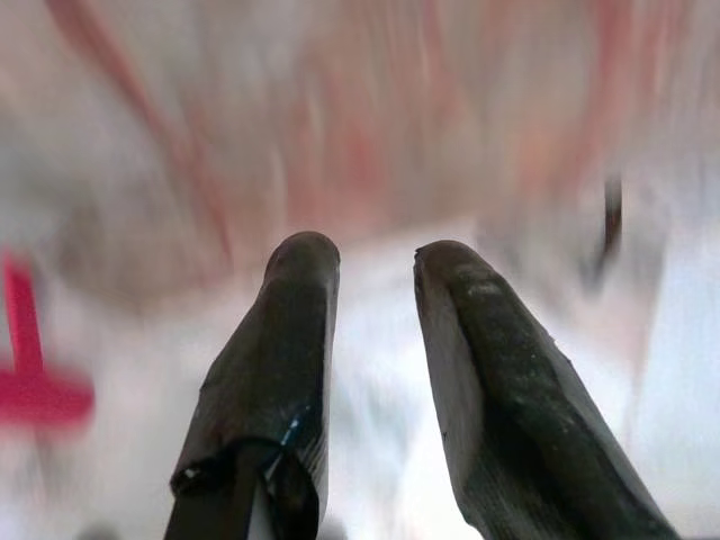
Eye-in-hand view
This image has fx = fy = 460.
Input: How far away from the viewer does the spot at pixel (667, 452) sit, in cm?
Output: 68.0 centimeters or so.
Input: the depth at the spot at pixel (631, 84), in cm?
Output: It's roughly 34.2 centimeters from the lens.
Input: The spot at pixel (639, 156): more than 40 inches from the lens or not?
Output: No
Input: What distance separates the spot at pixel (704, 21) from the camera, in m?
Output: About 0.302 meters from the camera.
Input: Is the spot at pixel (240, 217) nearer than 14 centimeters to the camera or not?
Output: No
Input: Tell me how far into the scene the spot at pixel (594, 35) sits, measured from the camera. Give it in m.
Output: Looks like 0.282 meters.
